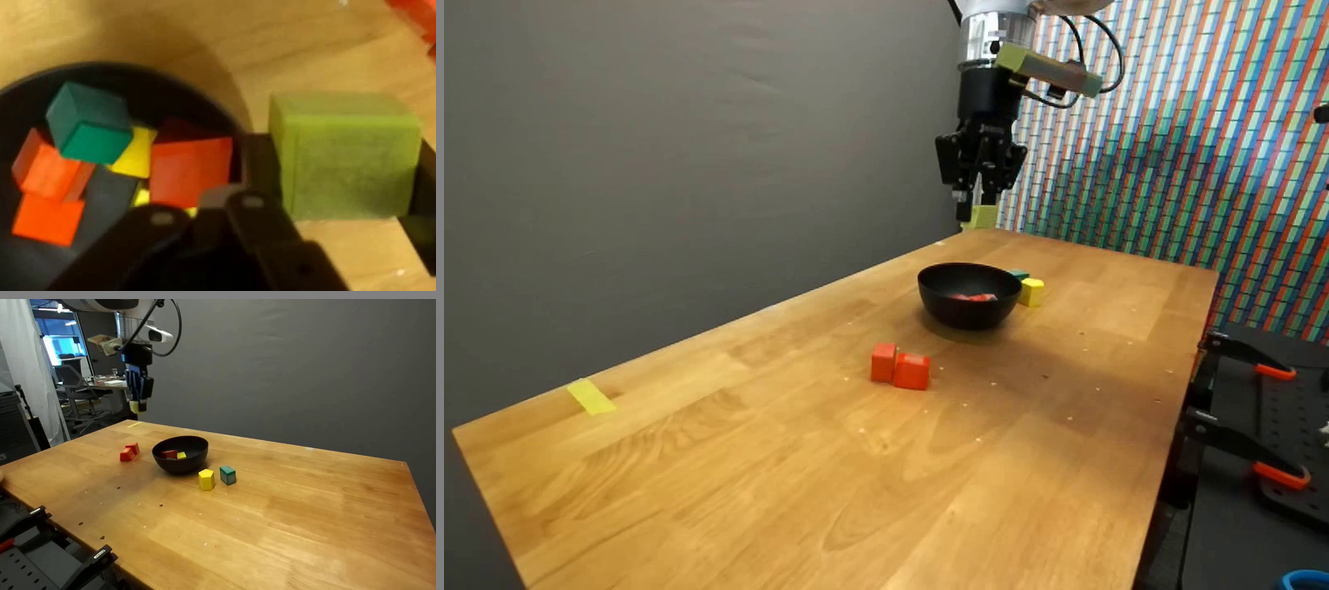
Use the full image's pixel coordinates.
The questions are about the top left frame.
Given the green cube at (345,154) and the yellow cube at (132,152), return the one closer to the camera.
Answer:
green cube
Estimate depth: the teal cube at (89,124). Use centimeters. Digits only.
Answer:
28.3
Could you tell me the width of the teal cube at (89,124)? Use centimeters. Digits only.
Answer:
4.5
